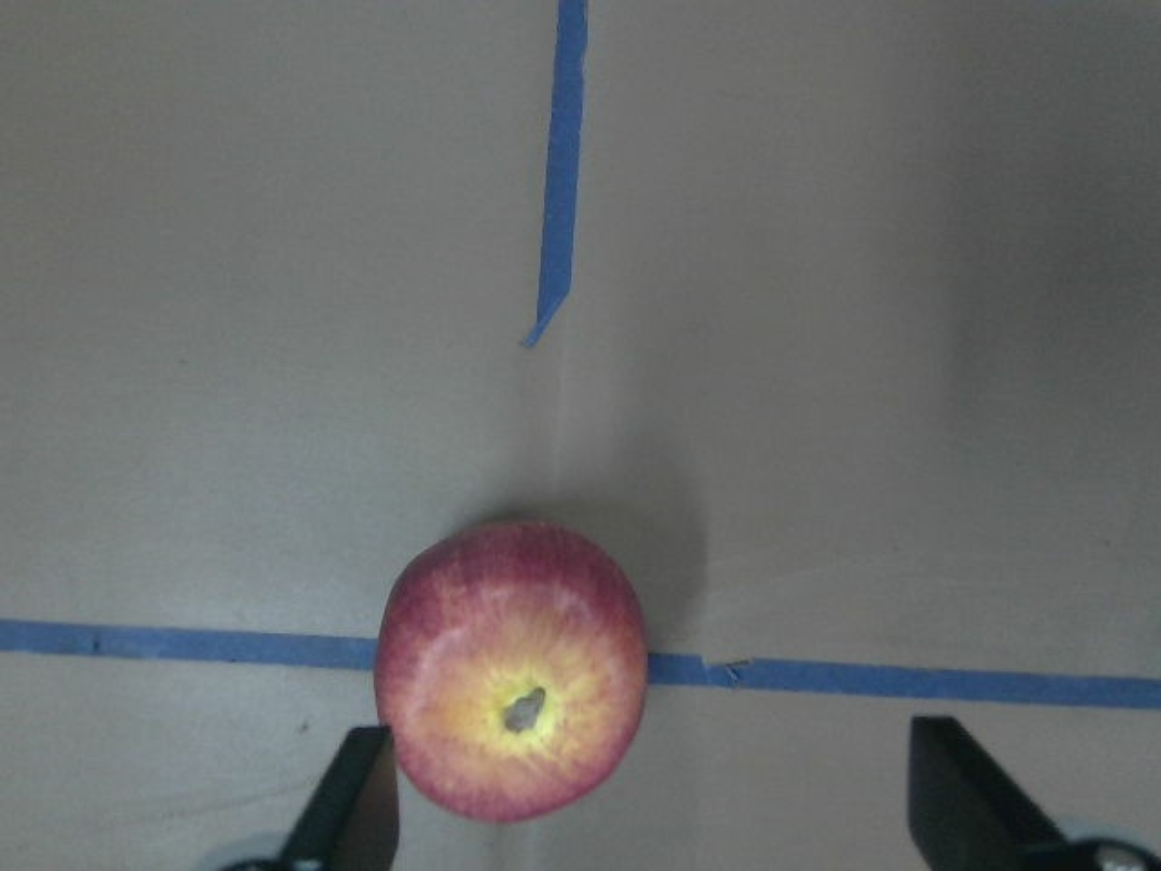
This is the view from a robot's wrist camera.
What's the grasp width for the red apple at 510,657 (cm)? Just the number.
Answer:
6.8
